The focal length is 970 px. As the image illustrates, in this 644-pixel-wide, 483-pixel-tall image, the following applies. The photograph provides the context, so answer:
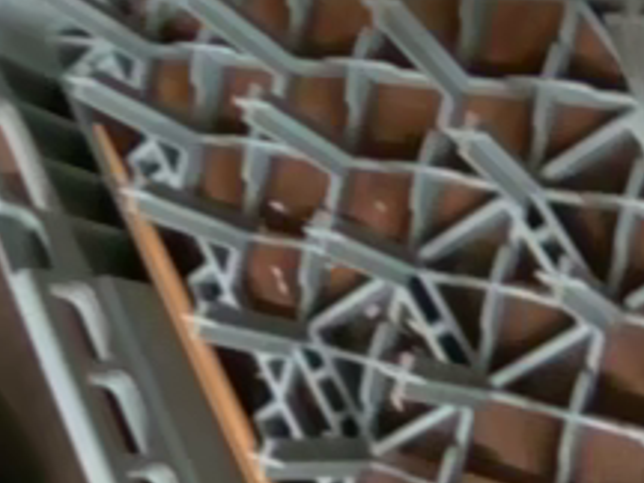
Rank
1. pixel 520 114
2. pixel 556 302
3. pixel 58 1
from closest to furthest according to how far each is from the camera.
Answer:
pixel 556 302
pixel 520 114
pixel 58 1

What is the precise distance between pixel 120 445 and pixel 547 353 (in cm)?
15.3

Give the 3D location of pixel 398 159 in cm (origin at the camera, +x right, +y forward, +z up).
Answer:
(2.9, 39.2, 3.2)

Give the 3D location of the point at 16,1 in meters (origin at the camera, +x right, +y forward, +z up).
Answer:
(-0.140, 0.441, 0.109)

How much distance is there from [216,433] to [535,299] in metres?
0.13

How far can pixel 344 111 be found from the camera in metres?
0.41

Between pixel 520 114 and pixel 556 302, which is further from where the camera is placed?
pixel 520 114

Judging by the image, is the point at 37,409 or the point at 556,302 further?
the point at 37,409

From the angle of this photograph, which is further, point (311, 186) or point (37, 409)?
point (37, 409)

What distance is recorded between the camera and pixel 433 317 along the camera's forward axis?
0.37 m

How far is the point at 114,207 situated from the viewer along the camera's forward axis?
425 mm

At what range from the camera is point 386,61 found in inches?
15.62

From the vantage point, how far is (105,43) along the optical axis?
0.45m

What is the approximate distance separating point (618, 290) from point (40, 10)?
0.935 feet

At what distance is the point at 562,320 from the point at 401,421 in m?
0.07

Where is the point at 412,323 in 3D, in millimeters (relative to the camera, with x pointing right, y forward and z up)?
(34, 371, -32)

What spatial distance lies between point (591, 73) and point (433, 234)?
0.261ft

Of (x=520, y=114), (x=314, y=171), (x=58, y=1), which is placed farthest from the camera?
(x=58, y=1)

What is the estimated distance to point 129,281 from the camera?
40.3 cm

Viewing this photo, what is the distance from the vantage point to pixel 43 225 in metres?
0.37

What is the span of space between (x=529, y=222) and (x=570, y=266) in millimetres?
23

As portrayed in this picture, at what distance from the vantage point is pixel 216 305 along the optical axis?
0.40 meters

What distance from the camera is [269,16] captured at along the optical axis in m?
0.43
